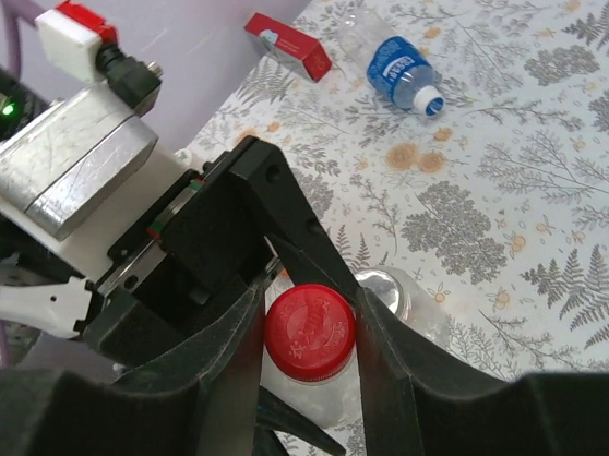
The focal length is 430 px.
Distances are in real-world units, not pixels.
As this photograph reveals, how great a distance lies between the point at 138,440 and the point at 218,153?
702 millimetres

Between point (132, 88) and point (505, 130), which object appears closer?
point (132, 88)

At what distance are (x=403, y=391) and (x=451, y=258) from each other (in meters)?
0.402

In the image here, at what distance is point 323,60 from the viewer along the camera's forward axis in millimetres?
654

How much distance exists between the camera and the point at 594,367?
34.4cm

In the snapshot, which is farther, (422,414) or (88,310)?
(88,310)

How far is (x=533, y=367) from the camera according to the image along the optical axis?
367 mm

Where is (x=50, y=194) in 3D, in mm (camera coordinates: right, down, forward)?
(-67, -9, 115)

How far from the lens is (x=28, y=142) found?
0.116 m

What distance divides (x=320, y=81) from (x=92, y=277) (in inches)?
22.44

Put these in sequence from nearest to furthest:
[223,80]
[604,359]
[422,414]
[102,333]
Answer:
[422,414] → [102,333] → [604,359] → [223,80]

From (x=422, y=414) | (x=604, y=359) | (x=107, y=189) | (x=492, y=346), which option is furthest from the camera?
(x=492, y=346)

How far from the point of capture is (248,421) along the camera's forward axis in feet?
0.340

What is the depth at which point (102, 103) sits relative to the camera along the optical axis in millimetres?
124

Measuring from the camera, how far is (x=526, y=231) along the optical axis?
0.418 metres

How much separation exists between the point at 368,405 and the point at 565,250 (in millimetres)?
362

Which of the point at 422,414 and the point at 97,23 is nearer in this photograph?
the point at 422,414

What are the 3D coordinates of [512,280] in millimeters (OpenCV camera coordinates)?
(201, 51, 406)

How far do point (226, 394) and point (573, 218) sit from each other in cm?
42.3

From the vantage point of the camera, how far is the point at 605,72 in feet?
1.453

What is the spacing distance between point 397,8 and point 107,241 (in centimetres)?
62.6

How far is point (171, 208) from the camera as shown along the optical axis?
0.174 metres

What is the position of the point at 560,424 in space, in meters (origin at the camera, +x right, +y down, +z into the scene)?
(0.019, 0.015, 0.031)
